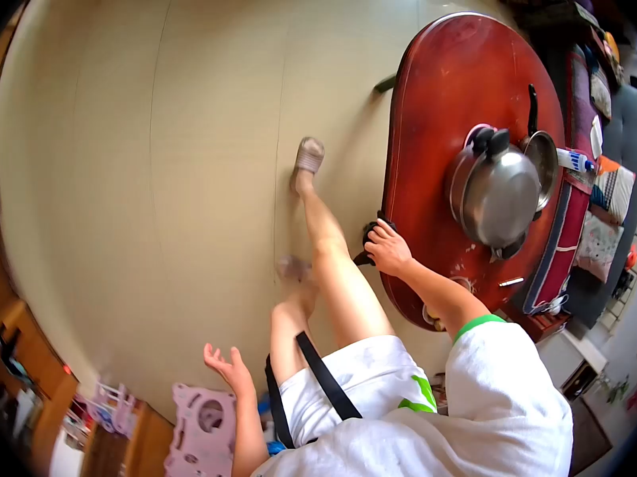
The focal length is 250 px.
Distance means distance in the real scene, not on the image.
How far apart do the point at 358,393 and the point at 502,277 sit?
74.1 cm

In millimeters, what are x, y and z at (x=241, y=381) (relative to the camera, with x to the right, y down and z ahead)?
(-156, 291, 418)

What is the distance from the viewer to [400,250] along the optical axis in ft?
1.81

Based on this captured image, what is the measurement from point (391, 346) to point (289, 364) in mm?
262

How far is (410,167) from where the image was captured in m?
0.53

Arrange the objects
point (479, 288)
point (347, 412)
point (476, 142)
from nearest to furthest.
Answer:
point (347, 412) < point (476, 142) < point (479, 288)

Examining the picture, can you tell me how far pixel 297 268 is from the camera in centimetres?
111.1

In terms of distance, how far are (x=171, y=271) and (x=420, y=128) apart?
1.35m

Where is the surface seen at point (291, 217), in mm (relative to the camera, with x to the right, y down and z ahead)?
(-118, -93, 1077)

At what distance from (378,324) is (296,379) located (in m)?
0.22

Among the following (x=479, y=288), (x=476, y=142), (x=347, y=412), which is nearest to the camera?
(x=347, y=412)

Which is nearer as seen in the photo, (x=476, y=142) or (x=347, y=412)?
(x=347, y=412)

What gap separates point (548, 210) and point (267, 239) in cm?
121.7

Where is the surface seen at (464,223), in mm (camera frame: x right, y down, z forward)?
(345, -31, 502)

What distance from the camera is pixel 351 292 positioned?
51.5cm

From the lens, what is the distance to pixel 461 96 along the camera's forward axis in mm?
479

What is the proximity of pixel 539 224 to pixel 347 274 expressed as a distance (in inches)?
30.53

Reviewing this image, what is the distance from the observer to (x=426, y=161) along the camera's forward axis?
53.0 centimetres

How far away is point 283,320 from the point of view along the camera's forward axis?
656 millimetres

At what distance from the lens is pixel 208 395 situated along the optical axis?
143.8 centimetres

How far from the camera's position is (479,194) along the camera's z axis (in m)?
0.43
